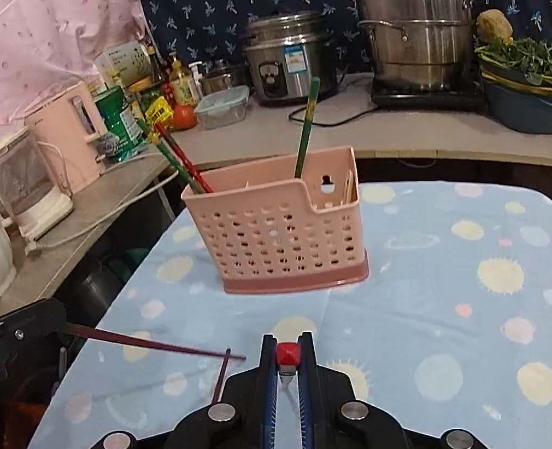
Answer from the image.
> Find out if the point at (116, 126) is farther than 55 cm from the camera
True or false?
True
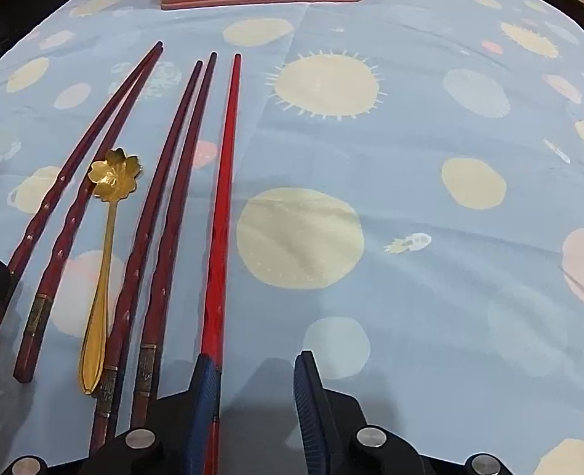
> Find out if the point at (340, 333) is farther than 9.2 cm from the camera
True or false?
True
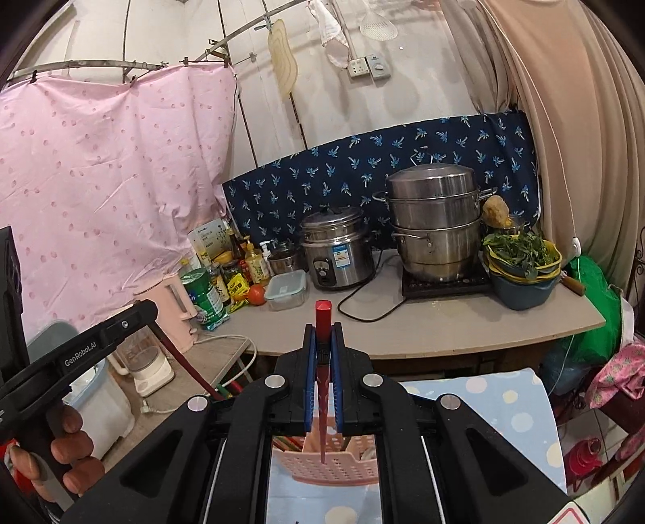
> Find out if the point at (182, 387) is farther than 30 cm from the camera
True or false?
True
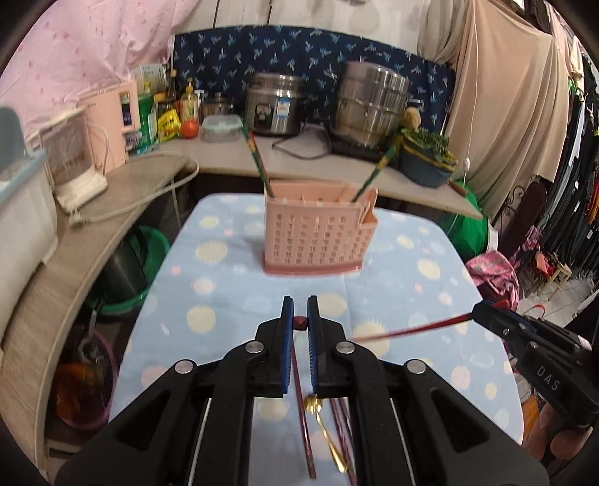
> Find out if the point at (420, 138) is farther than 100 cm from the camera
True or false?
False
